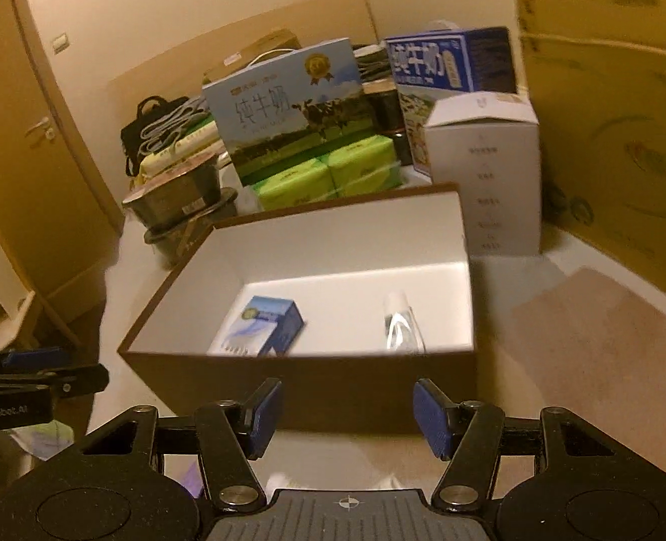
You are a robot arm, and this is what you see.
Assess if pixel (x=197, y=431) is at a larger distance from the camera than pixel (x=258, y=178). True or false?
False.
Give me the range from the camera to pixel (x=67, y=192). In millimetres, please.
1486 mm.
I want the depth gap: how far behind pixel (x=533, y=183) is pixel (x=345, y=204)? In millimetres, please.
72 mm.
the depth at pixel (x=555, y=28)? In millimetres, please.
313 mm.
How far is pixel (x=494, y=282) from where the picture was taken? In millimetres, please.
433 mm.
